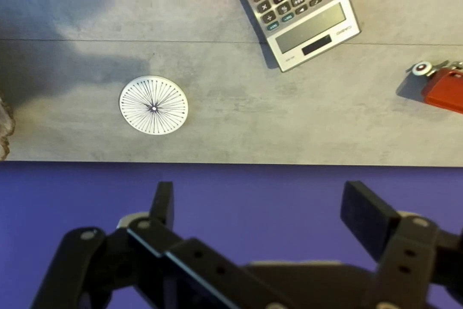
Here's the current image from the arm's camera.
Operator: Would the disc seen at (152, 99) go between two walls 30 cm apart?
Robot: yep
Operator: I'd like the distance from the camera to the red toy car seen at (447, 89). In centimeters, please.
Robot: approx. 41.5 cm
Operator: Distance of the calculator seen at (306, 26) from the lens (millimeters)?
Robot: approx. 379 mm
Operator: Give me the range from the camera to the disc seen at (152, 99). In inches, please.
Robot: approx. 18.5 in
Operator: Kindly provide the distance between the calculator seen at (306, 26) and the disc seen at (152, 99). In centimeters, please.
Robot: approx. 23.0 cm
